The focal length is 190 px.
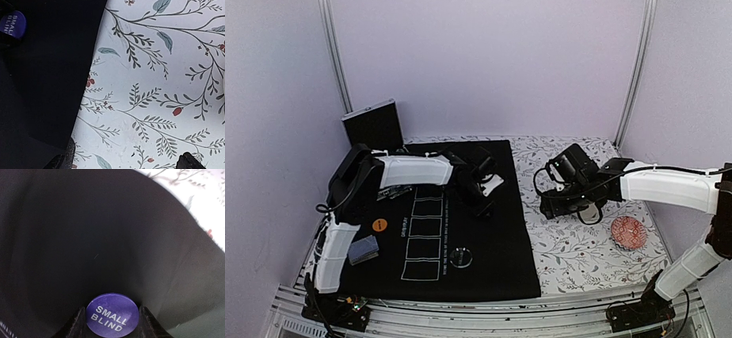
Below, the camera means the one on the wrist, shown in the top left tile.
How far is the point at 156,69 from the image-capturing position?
0.660ft

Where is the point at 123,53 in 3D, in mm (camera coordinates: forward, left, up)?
(206, -12, 34)

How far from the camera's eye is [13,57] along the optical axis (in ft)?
0.717

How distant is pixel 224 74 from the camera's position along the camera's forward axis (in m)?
0.185

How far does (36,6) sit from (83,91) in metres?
0.126

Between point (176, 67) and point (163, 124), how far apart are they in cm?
6.3

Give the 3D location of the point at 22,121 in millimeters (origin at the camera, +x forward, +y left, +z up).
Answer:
(213, 108, -46)

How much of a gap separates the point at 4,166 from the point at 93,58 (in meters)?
0.184

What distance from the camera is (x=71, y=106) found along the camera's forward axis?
208 millimetres

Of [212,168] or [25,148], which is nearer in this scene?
[212,168]

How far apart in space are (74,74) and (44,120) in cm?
6.4

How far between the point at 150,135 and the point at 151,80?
0.193 feet

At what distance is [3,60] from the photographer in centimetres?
22.0

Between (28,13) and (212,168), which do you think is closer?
(212,168)

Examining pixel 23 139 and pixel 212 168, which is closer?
pixel 212 168

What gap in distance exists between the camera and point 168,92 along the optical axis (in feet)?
0.652

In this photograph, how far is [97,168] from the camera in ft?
0.667

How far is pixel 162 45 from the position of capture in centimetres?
20.2

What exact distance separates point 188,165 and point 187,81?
13.2 centimetres

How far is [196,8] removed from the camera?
0.199 metres

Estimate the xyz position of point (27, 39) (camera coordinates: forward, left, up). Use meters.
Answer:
(0.218, 0.106, 0.053)
